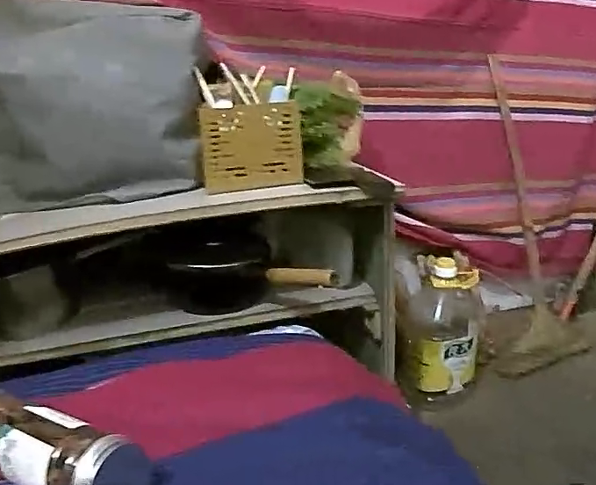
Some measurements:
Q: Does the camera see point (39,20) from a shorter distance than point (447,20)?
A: Yes
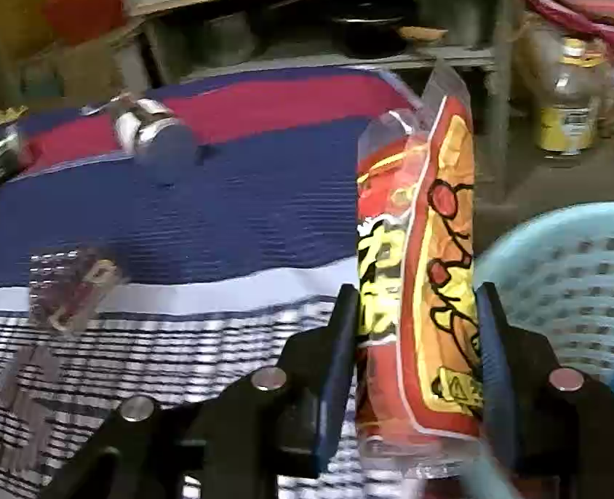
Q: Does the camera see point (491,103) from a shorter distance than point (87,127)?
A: No
